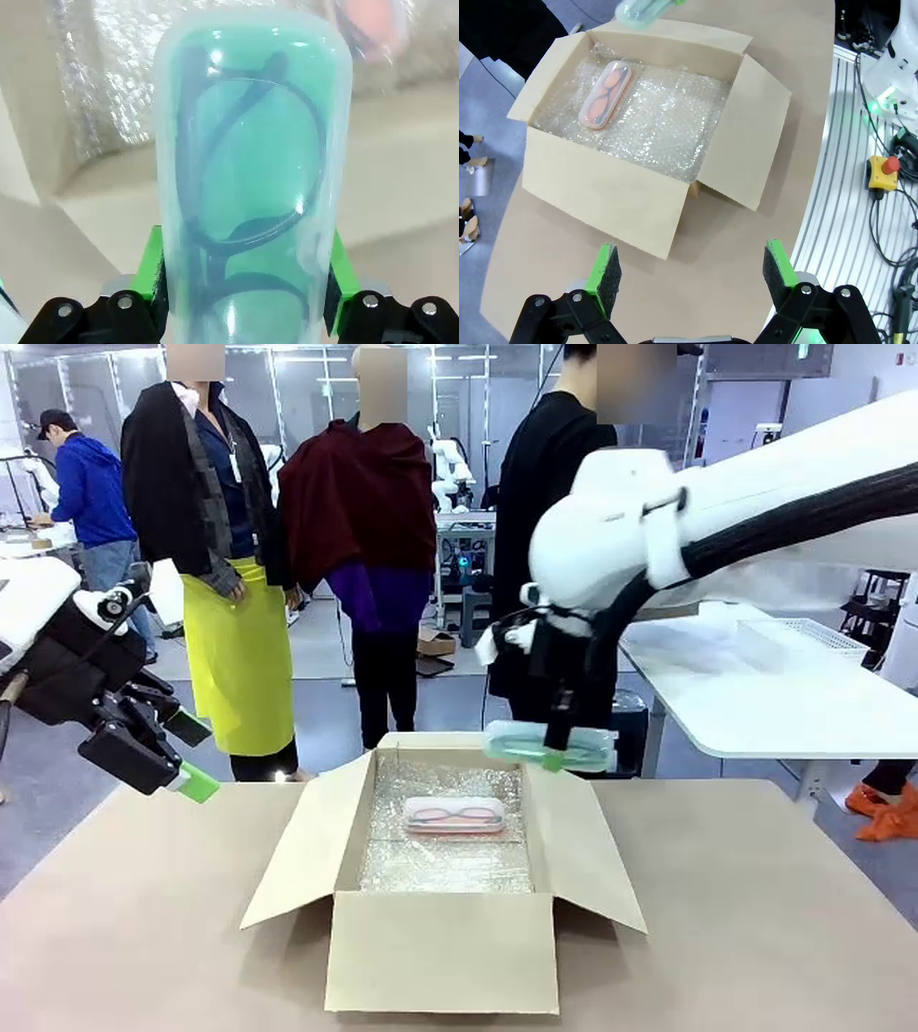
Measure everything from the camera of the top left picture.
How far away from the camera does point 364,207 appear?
285 millimetres

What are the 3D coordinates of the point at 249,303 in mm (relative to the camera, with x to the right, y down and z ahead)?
(6, 44, 125)

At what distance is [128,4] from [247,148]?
235 mm

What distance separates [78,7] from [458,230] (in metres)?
0.440

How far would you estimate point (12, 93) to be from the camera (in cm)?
22.9

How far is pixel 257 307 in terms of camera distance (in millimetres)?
125

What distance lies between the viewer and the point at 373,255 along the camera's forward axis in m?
0.377

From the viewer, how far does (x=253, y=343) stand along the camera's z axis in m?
0.128

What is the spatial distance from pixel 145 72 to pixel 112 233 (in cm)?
13.3

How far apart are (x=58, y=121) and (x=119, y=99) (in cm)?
5.7

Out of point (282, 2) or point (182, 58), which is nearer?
point (182, 58)

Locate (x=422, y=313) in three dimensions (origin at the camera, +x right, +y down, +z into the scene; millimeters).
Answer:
(53, 40, 92)

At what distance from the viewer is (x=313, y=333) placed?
0.423 feet

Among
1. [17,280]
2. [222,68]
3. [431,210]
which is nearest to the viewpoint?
[222,68]

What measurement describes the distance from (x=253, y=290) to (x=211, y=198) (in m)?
0.034

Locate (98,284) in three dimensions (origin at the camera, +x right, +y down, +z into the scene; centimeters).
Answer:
(-14.5, 12.4, 39.6)

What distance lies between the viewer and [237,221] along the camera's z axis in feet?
0.391

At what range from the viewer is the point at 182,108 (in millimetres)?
114

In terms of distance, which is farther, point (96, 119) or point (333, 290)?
point (96, 119)

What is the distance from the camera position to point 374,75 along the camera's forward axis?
296 millimetres

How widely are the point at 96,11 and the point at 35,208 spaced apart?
8.23 inches

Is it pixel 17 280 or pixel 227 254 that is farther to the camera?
pixel 17 280

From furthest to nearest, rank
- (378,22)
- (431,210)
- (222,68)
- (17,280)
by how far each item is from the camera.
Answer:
1. (17,280)
2. (431,210)
3. (378,22)
4. (222,68)
